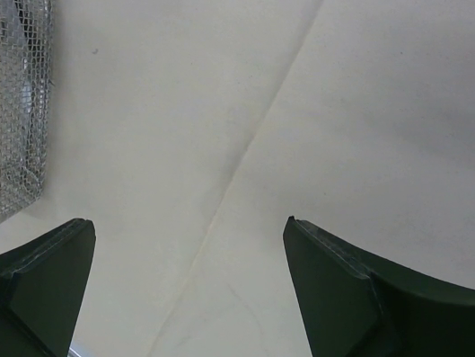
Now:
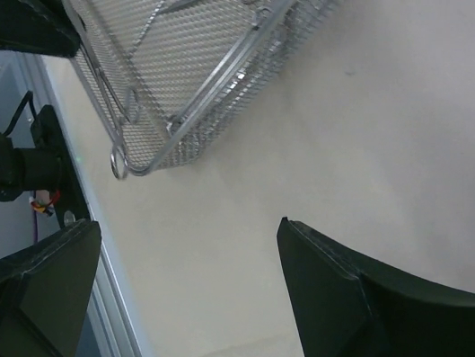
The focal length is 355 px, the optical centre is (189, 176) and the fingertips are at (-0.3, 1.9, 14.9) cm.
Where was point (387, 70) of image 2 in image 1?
[114, 34]
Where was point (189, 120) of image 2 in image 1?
out of view
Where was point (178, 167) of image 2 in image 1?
[31, 206]
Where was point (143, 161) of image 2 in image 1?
out of view
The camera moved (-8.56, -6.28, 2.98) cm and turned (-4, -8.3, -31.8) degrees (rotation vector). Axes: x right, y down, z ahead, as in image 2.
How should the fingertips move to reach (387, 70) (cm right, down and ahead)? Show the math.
Match in image 1: (114, 34)
Lens distortion: small
Without the rotation = (114, 34) rotated by (4, 8.3, 31.8) degrees = (257, 1)
Disparity in x = 257 − 387 = -130 px
Pixels from centre = 257 − 189 = 68 px
Depth = (focal length × move right − pixels from centre × move ahead) / disparity = (355 × (-8.56) − 68 × 2.98) / (-130) = (-3038.8 − 202.64) / (-130) = -3241.44 / (-130) = 24.9 cm
Right of the camera ≈ 14.1 cm
Down from the camera ≈ -7.5 cm
From the fingertips = (right, down, depth) − fingertips = (14.1, -7.5, 24.9) − (-0.3, 1.9, 14.9) = (14.4, -9.4, 10.0) cm
Between the fingers? no
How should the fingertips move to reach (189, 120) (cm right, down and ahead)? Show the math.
Match in image 1: out of view, so can't triangulate
Estimated depth ≈ 28.1 cm
Right of the camera = (x − centre x) × depth / focal length = (189 − 189) × 28.1 / 355 = 0.0 cm
Down from the camera = (y − centre y) × depth / focal length = (120 − 176) × 28.1 / 355 = -4.4 cm
From the fingertips = (right, down, depth) − fingertips = (0.0, -4.4, 28.1) − (-0.3, 1.9, 14.9) = (0.3, -6.3, 13.2) cm
Between the fingers? no
